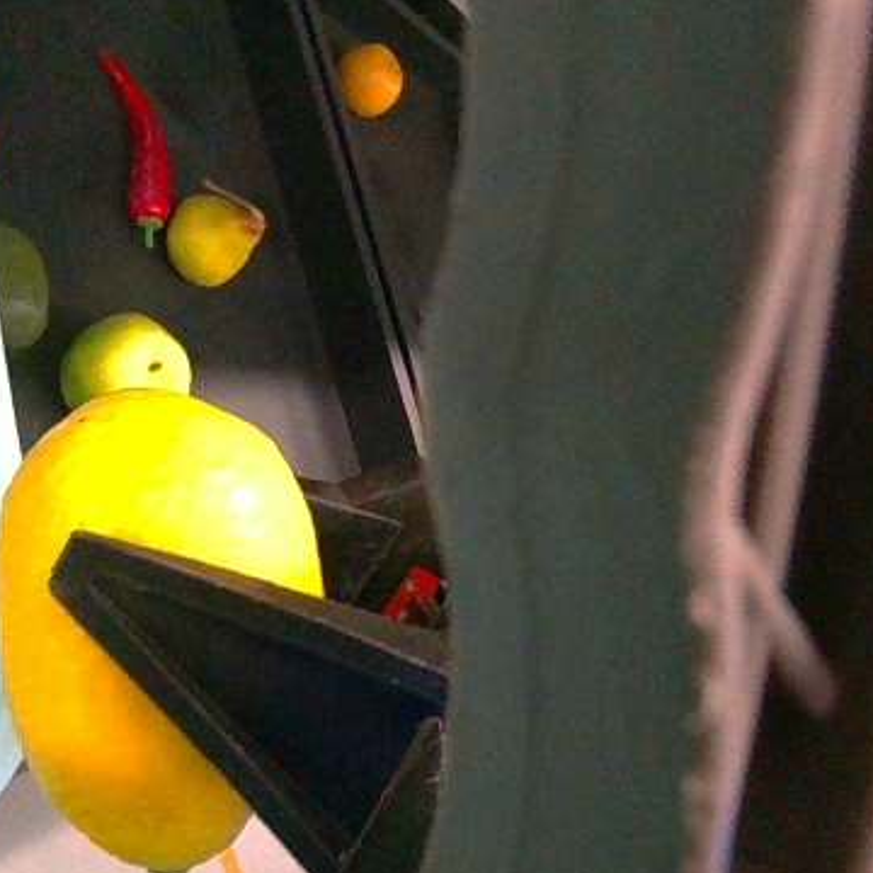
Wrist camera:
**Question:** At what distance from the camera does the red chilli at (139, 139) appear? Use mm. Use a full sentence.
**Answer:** The depth of the red chilli at (139, 139) is 754 millimetres.

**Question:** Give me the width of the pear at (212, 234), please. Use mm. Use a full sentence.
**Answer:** To fit around the pear at (212, 234), the fingers should spread 67 millimetres.

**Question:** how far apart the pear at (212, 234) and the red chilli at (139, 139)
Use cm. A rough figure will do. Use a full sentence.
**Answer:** The distance of the pear at (212, 234) from the red chilli at (139, 139) is about 9 centimetres.

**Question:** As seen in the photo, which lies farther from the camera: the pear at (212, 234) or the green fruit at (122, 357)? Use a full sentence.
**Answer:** Given the pear at (212, 234) and the green fruit at (122, 357), the farther one from the lens is the pear.

